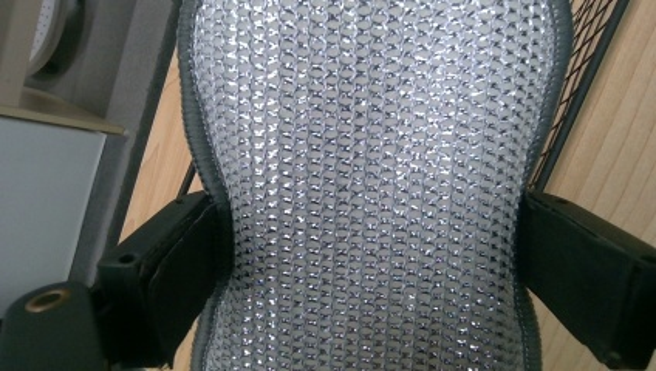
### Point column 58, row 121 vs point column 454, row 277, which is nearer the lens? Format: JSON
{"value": "point column 454, row 277"}

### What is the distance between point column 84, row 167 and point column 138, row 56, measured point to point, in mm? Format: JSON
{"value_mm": 438}

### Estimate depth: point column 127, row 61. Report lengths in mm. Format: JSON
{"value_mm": 1223}

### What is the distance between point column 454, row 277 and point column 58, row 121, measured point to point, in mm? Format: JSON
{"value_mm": 1343}

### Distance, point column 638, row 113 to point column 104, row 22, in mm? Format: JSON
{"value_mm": 1626}

